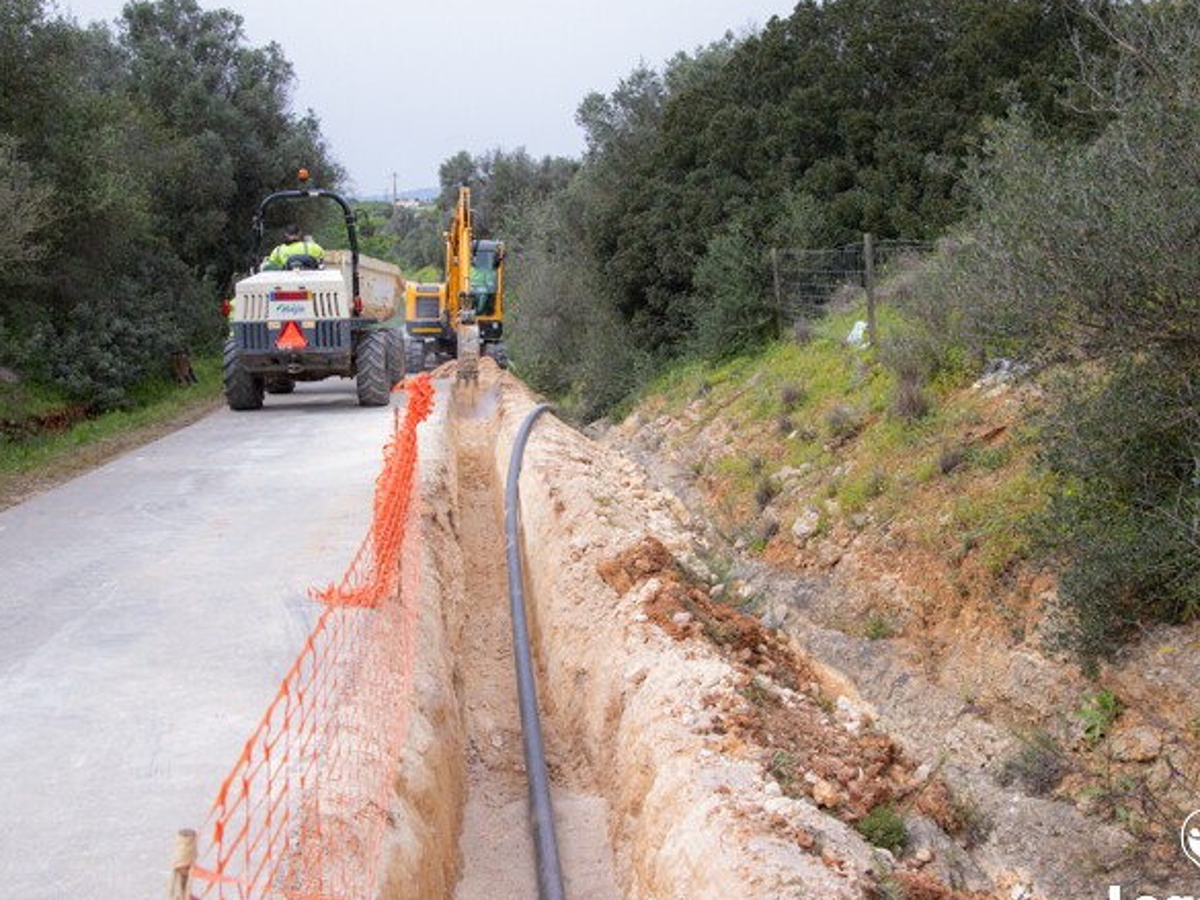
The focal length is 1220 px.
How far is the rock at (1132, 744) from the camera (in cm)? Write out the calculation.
Edge pixels: (1109, 744), (1163, 744)
True size ≈ 31.0 cm
Size in pixels = 1163 - 1109 = 54 px
Depth = focal length * true size / size in pixels = 1220 * 31.0 / 54 = 700.4 cm
